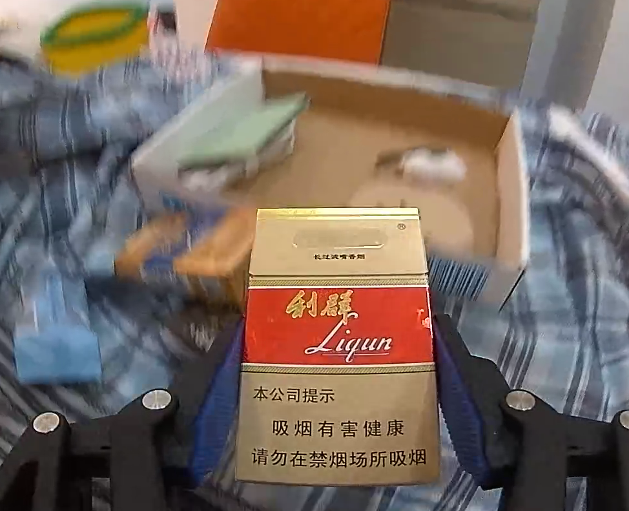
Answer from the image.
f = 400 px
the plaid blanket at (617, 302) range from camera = 198 mm.
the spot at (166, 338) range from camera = 186 mm.
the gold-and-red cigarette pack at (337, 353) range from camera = 109 mm.
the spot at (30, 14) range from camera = 1785 mm.
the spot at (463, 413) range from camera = 81 mm.
